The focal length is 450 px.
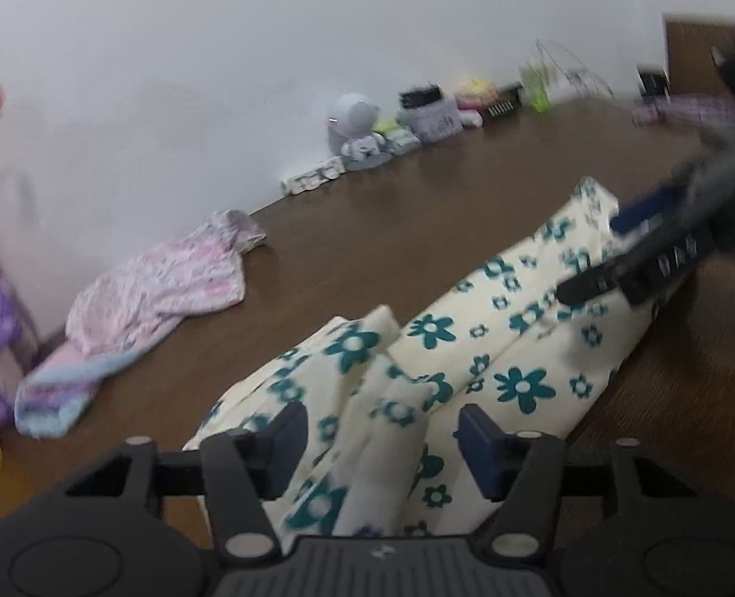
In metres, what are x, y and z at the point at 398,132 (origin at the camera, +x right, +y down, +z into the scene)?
(0.053, -0.296, 0.769)

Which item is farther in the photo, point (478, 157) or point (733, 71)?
point (478, 157)

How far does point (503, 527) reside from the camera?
6.2 cm

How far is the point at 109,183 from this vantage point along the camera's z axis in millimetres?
599

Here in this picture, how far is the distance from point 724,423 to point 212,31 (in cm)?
78.5

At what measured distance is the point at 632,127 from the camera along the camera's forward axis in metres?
0.599

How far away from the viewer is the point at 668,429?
0.633 ft

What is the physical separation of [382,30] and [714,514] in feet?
2.901

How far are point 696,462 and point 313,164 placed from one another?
0.727 meters

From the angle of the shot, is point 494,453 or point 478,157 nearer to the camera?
point 494,453

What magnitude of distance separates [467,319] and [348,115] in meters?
0.528

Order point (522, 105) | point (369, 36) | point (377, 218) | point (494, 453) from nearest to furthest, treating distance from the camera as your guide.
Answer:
1. point (494, 453)
2. point (377, 218)
3. point (369, 36)
4. point (522, 105)

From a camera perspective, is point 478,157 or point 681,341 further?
point 478,157

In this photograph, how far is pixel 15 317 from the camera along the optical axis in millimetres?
412

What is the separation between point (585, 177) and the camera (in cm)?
47.7

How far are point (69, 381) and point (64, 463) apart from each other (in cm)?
9.8

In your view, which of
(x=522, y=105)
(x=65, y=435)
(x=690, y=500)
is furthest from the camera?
(x=522, y=105)

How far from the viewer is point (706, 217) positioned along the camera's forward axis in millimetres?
159

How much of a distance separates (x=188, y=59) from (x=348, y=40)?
292 millimetres

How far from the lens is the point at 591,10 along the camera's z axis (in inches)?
39.97

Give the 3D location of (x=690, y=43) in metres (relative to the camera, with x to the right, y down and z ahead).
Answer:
(0.876, -0.711, 0.853)

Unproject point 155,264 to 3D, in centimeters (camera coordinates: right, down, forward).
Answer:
(-26.3, -4.3, 51.7)

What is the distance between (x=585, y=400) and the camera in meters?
0.217
